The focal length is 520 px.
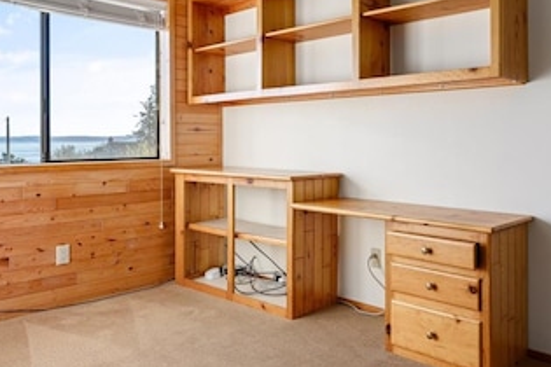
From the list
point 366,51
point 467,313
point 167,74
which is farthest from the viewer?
point 167,74

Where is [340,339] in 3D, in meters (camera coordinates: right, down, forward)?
(0.36, 0.82, 2.83)

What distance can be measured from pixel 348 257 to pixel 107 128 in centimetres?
197

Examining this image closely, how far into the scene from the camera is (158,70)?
13.7 feet

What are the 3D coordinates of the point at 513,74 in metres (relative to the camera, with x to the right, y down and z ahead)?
(1.09, -0.50, 2.22)

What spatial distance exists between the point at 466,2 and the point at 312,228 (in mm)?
1610

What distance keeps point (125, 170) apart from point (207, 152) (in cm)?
70

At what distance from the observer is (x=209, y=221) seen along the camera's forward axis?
4.15 meters

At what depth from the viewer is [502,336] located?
7.44 feet

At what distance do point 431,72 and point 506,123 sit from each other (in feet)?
1.51

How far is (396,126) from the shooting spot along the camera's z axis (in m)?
3.03

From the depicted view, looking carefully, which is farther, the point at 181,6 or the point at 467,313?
the point at 181,6

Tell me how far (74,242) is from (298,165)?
4.99ft

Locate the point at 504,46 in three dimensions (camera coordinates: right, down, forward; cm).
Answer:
(101, -61, 214)

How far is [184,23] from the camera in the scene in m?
4.14

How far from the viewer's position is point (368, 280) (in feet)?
10.8

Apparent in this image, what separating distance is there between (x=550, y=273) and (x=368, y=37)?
1.54 metres

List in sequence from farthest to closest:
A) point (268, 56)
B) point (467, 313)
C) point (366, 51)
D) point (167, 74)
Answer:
1. point (167, 74)
2. point (268, 56)
3. point (366, 51)
4. point (467, 313)

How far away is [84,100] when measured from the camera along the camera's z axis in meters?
3.86

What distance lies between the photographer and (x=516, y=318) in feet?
7.76

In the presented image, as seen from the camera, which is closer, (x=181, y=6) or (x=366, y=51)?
(x=366, y=51)

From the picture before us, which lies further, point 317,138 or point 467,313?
point 317,138

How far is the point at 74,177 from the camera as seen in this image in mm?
3673
